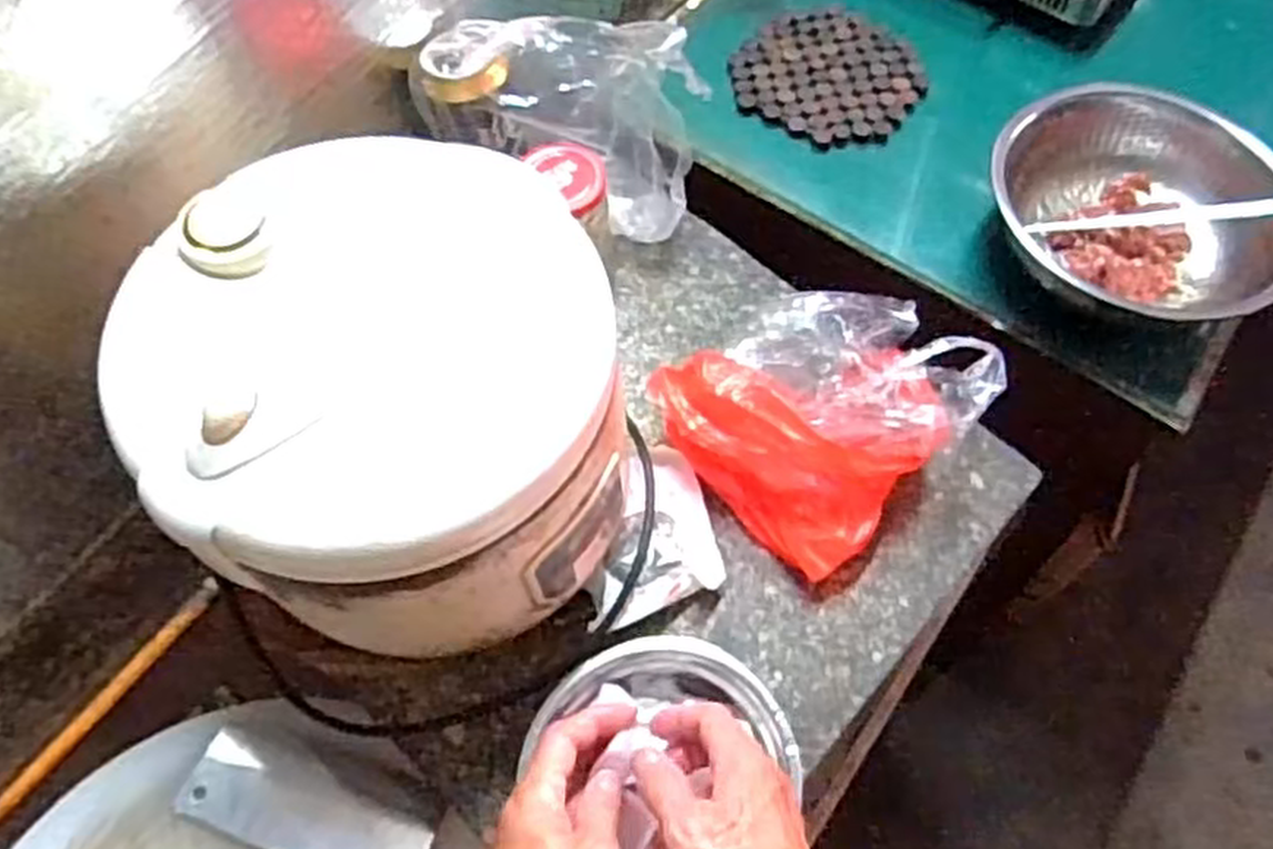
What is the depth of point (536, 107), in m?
0.665
